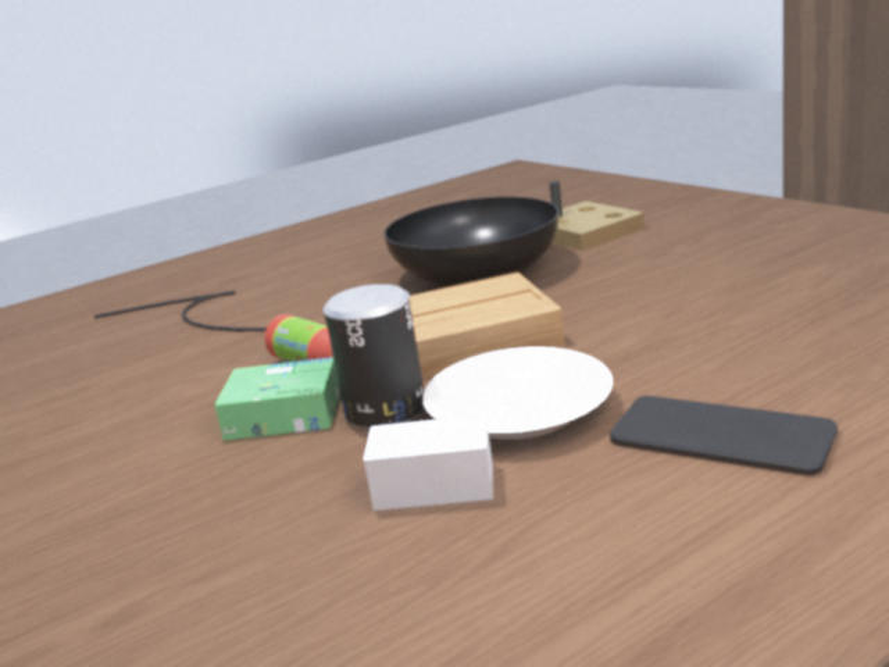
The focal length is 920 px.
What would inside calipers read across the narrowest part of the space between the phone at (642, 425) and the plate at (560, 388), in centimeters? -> approximately 2.1 cm
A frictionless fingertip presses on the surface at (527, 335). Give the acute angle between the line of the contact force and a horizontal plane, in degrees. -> approximately 0°
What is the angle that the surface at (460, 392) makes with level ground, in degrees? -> approximately 32°
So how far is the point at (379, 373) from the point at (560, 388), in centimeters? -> approximately 16.3 cm
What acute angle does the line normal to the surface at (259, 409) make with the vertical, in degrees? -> approximately 90°
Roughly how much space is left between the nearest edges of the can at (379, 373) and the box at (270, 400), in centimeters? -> approximately 1.1 cm
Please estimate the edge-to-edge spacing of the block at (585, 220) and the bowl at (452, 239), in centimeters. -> approximately 4.1 cm
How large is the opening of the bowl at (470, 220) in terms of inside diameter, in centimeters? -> approximately 21.0 cm
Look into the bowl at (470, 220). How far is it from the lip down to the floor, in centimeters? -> approximately 6.7 cm
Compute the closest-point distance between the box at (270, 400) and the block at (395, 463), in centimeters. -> approximately 10.3 cm
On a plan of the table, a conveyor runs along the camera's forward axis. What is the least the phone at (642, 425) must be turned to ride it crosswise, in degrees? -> approximately 31°
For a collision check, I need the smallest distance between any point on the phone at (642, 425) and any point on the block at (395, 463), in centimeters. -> approximately 9.4 cm
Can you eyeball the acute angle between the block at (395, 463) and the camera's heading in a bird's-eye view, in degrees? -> approximately 85°
